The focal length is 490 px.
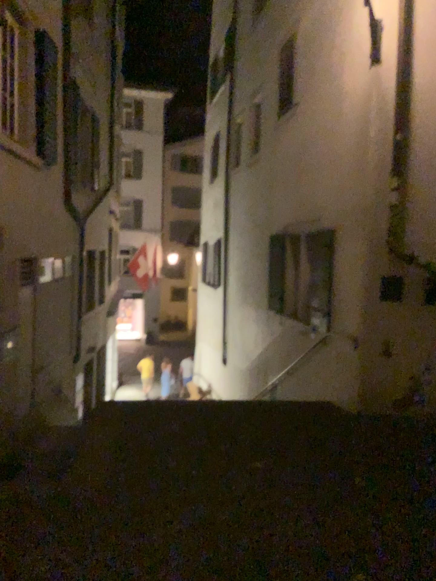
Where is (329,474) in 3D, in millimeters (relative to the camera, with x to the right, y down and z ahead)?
(888, 1507, 3857)

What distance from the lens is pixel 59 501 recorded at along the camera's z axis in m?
3.29

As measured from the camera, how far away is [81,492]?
3434mm

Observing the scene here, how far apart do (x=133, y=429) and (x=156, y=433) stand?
283 millimetres

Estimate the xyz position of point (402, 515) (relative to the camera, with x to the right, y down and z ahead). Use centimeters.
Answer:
(126, 157, 331)

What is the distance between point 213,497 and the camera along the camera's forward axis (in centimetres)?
343

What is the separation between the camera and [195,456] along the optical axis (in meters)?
4.13

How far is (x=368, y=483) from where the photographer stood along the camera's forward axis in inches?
147

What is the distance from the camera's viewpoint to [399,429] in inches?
193

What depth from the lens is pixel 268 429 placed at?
192 inches

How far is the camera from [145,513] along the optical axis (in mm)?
3189

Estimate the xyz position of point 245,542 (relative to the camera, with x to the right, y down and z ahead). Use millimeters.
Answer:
(168, 1542, 2906)

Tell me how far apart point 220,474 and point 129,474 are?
0.70 m

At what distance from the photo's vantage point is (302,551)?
2.85m
